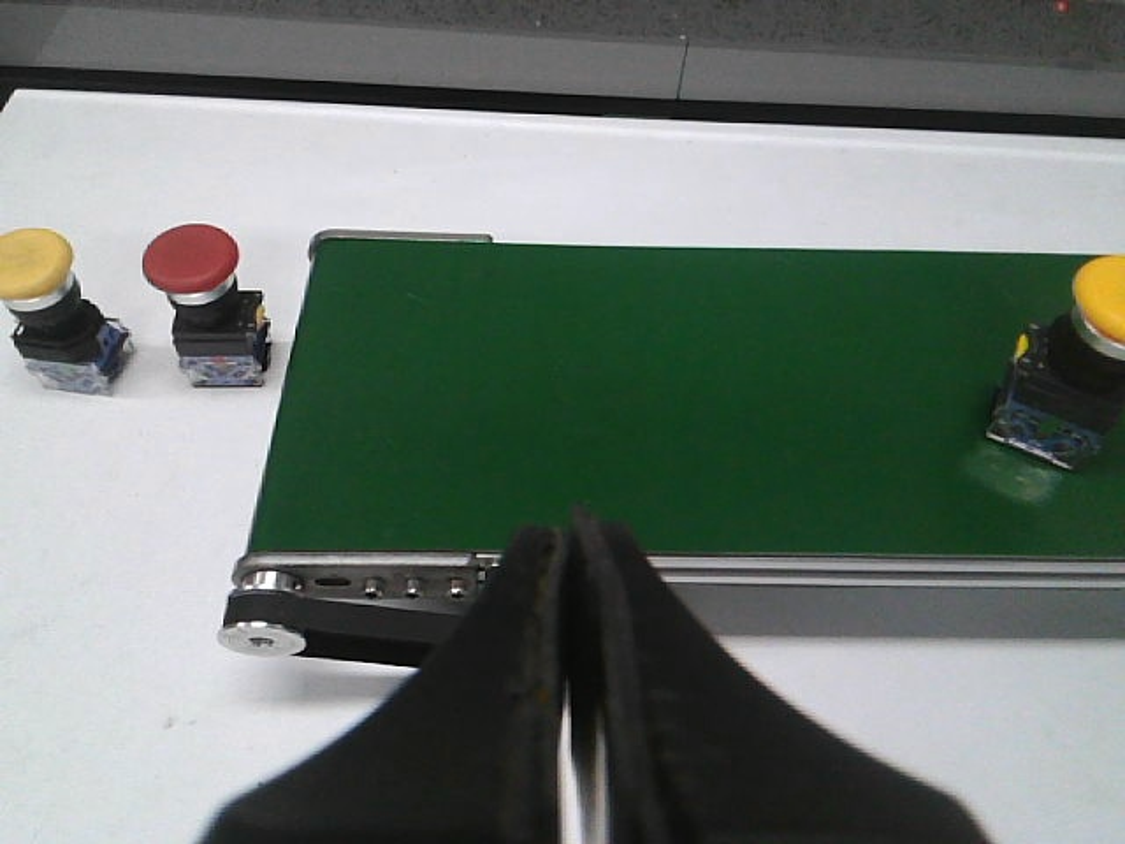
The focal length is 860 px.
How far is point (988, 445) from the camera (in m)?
0.330
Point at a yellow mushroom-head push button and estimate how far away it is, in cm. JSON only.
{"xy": [76, 350], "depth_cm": 38.4}
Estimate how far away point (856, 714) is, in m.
0.336
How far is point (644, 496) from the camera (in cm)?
30.9
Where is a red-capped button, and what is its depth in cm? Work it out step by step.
Location: (188, 259)
Endpoints: (143, 259), (238, 259)
Apparent size = 238 − 143 = 95 px
Real size ≈ 3.8 cm
Distance from the camera = focal length × real size / apparent size = 860 × 3.8 / 95 = 34.4 cm
